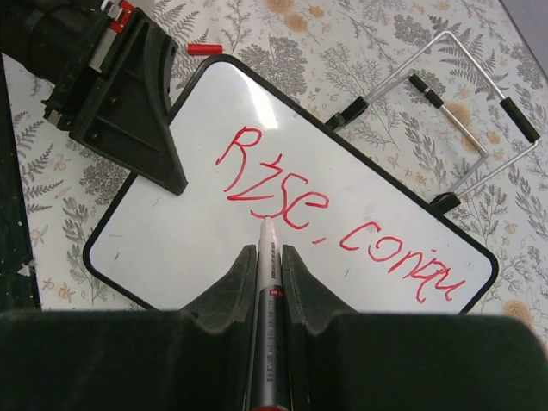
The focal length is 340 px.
<question>the depth at the surface at x=358, y=224?</question>
<answer>0.273 metres.</answer>
<question>Am I right that the surface at x=341, y=224 is closer to the camera than the surface at x=430, y=360, or not?</question>
<answer>Nope.</answer>
<question>Looking at this photo, is the surface at x=193, y=183 farther from the camera than the surface at x=527, y=213?</question>
<answer>Nope.</answer>
<question>How far away does the surface at x=346, y=302 sit from the point where this was shot?</question>
<answer>0.282 metres.</answer>
<question>Let me know the depth of the surface at x=228, y=209.</question>
<answer>0.270 metres.</answer>
